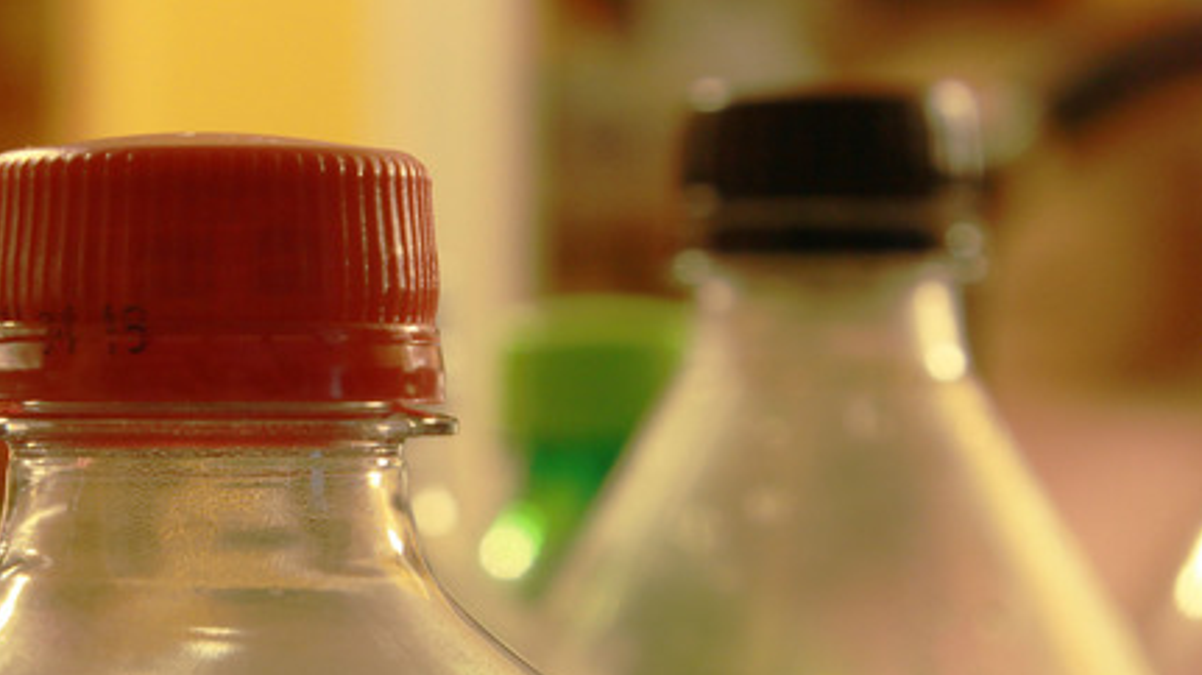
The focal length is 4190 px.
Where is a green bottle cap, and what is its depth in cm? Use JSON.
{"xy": [589, 363], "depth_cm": 53.3}
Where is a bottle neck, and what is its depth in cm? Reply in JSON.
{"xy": [213, 500], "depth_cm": 31.2}
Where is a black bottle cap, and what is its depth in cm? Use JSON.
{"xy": [832, 171], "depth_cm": 38.2}
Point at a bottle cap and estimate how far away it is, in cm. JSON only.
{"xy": [204, 274], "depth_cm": 29.4}
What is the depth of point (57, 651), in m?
0.310
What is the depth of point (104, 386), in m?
0.297
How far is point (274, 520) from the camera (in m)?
0.313
